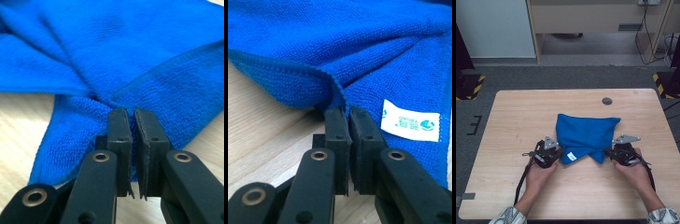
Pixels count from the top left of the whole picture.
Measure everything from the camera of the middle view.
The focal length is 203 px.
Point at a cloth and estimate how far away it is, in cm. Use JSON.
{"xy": [321, 60], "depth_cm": 13.1}
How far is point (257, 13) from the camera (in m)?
0.173
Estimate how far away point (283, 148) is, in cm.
12.0
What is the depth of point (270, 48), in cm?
14.0
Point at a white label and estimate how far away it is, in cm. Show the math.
Position in the image: (410, 120)
Edges: (382, 115), (439, 130)
Apparent size = sqrt((439 - 382)^2 + (130 - 115)^2) = 59 px
True size: about 3.1 cm
Depth = focal length * true size / apparent size = 203 * 3.1 / 59 = 10.7 cm
